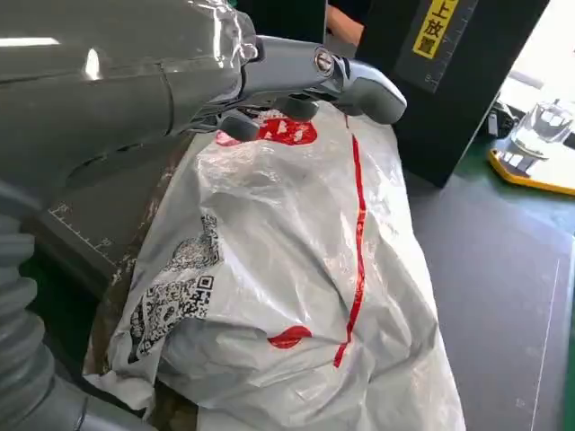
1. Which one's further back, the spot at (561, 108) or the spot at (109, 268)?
the spot at (561, 108)
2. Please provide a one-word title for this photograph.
Packaging
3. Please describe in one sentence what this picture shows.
A grey robotic hand is positioned over a crumpled white plastic package with red markings and printed codes, which lies on a dark grey surface.
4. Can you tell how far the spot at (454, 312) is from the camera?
about 27.2 cm
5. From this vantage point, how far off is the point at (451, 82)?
about 37.3 cm
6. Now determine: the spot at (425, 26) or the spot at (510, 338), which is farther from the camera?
the spot at (425, 26)
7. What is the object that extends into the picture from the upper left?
It is a glossy grey robotic hand.
